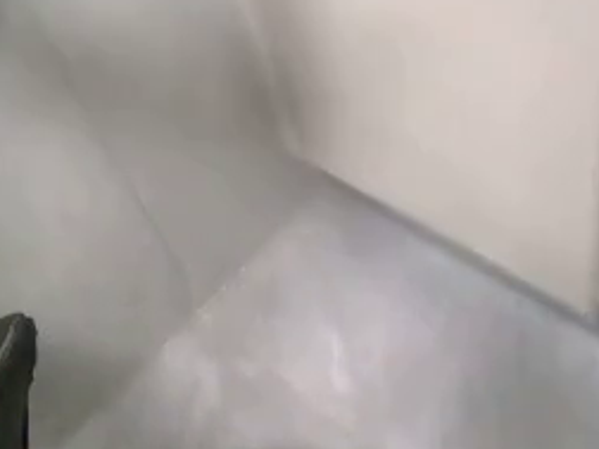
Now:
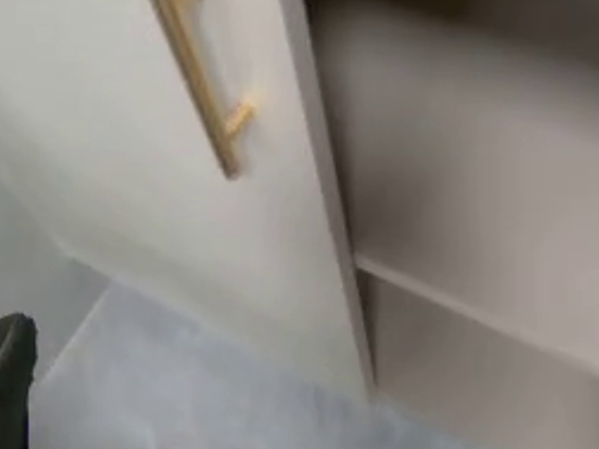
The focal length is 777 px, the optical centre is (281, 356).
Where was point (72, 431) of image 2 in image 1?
[248, 338]
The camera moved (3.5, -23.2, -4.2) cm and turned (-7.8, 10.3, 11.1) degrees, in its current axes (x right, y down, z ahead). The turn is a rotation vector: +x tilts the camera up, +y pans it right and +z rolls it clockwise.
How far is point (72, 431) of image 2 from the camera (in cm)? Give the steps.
Match in image 1: (248, 338)
Lens distortion: small
Corrected for the turn = (248, 338) rotated by (7.8, -10.3, -11.1) degrees = (91, 251)
Parallax in y = 251 - 431 = -180 px
Pixels from centre = 251 - 356 = -105 px
Depth = (focal length * move down - pixels from centre * move ahead) / parallax = (777 * (-23.2) - (-105) * (-4.2)) / (-180) = (-18026.4 - 441) / (-180) = -18467.4 / (-180) = 102.6 cm
